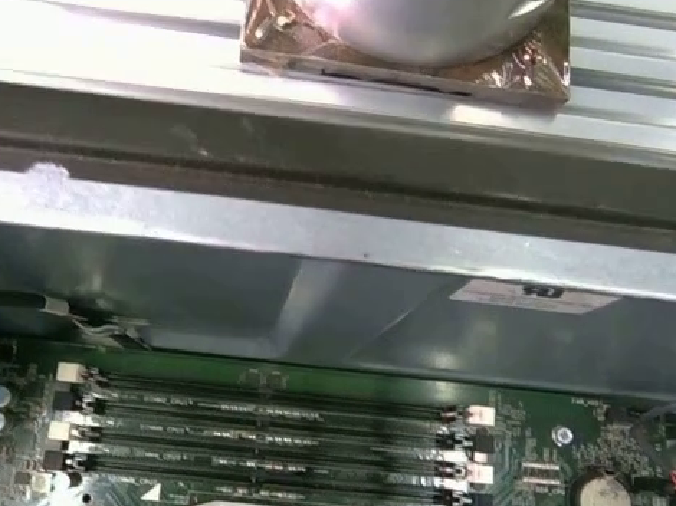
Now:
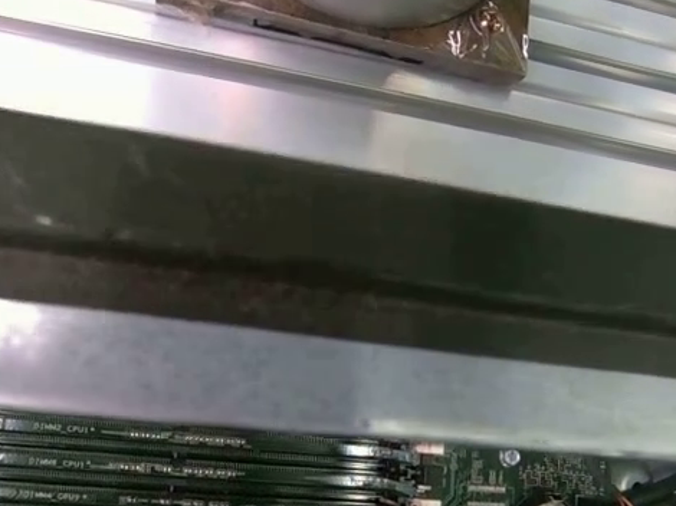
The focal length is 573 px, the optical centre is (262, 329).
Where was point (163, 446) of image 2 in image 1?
[249, 416]
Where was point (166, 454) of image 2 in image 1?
[251, 423]
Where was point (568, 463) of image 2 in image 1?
[623, 445]
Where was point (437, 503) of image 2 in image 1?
[491, 469]
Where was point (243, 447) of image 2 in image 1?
[317, 420]
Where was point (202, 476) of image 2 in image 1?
[281, 444]
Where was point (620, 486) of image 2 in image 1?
out of view
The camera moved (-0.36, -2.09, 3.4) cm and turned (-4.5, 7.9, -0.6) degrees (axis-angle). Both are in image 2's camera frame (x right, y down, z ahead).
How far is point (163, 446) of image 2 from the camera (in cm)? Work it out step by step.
Match in image 1: (249, 416)
Lens distortion: small
Corrected for the turn = (249, 416) rotated by (4.5, -7.9, 0.6) degrees = (169, 371)
Shift in y = 371 - 446 = -75 px
Pixels from centre = 371 - 329 = 42 px
Depth = (focal length × move down - pixels from centre × move ahead) / shift = (573 × (-2.09) - 42 × 3.4) / (-75) = (-1197.57 - 142.8) / (-75) = -1340.37 / (-75) = 17.9 cm
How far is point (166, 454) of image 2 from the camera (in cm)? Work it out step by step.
Match in image 1: (251, 423)
Lens distortion: small
Corrected for the turn = (251, 423) rotated by (4.5, -7.9, 0.6) degrees = (171, 378)
Shift in y = 378 - 454 = -76 px
Pixels from centre = 378 - 329 = 49 px
Depth = (focal length × move down - pixels from centre × move ahead) / shift = (573 × (-2.09) - 49 × 3.4) / (-76) = (-1197.57 - 166.6) / (-76) = -1364.17 / (-76) = 17.9 cm
